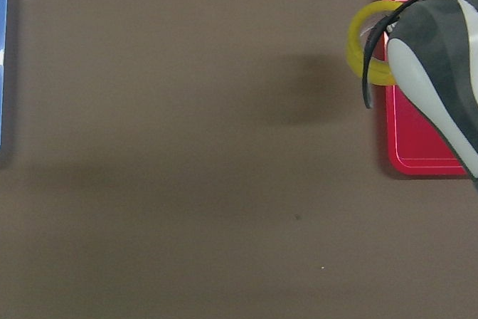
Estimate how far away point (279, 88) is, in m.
0.86
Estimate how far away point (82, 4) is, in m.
0.88
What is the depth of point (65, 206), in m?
0.84
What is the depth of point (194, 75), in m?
0.86
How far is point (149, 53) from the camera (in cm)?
86.8
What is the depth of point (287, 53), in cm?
87.0
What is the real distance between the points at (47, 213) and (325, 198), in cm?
48.0
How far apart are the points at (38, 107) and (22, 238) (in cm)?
22.4
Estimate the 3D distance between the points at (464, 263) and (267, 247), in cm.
33.1
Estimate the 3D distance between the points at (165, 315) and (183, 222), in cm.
15.3
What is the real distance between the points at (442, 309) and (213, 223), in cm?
40.7
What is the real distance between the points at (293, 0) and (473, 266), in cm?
54.7
